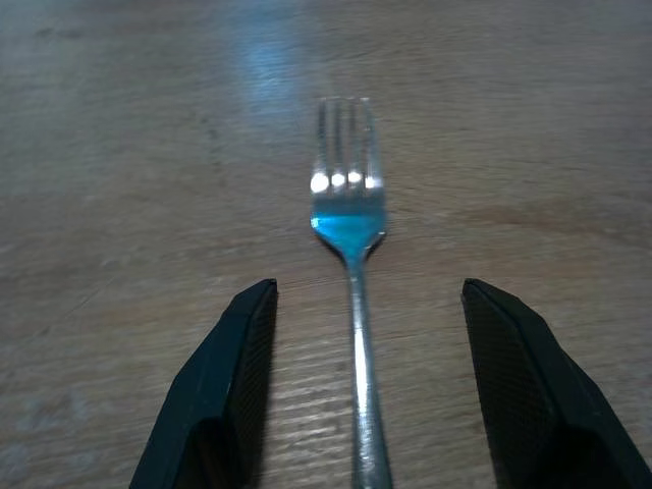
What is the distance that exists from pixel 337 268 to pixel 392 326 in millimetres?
22

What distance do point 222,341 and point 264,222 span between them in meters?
0.055

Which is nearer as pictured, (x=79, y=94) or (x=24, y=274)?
(x=24, y=274)

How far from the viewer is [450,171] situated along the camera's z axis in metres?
0.136

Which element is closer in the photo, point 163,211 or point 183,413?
point 183,413

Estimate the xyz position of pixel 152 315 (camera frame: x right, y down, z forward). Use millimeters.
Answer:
(-46, 20, 109)

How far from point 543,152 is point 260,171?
0.096 m

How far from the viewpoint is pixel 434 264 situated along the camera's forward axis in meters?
0.116

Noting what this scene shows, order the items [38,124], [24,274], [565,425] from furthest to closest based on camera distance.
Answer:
[38,124], [24,274], [565,425]

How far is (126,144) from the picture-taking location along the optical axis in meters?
0.147

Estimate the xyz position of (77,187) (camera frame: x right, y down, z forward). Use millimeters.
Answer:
(-82, -17, 135)

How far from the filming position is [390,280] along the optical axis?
11.4 centimetres

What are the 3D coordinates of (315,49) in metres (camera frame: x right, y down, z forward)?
(-0.005, -0.083, 0.182)

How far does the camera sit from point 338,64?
0.574 feet

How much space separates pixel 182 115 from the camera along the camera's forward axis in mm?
156

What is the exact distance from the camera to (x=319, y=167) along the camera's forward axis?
137mm

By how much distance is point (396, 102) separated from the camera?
0.521 ft

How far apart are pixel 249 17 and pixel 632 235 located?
0.601 feet

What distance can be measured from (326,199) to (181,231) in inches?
1.76

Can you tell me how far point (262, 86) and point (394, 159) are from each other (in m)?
0.066

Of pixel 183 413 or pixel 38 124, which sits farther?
pixel 38 124

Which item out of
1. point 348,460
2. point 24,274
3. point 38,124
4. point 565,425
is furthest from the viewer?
point 38,124

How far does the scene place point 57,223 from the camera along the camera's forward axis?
0.414ft
